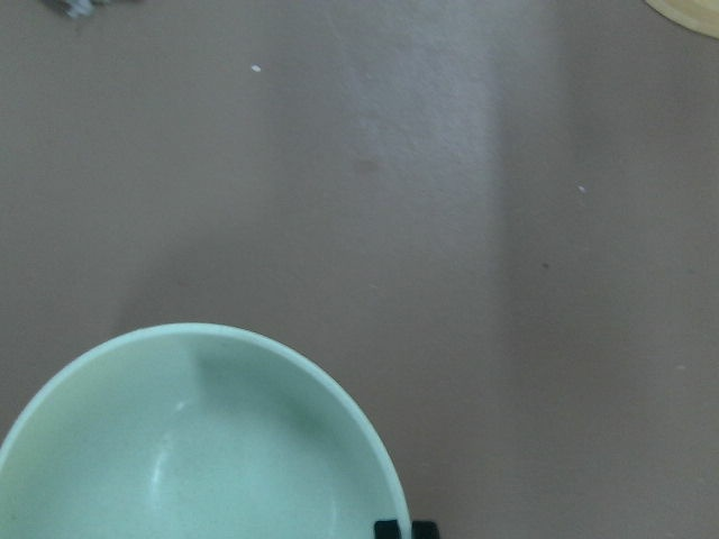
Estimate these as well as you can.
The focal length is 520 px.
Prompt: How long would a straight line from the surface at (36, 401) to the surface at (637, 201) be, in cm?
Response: 27.3 centimeters

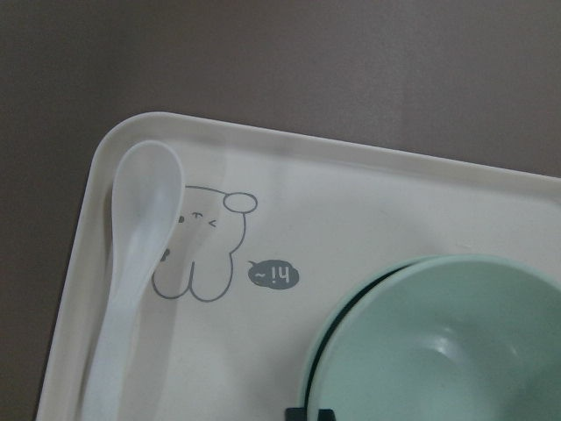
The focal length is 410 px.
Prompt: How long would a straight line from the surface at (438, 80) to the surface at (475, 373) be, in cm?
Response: 18.1 centimeters

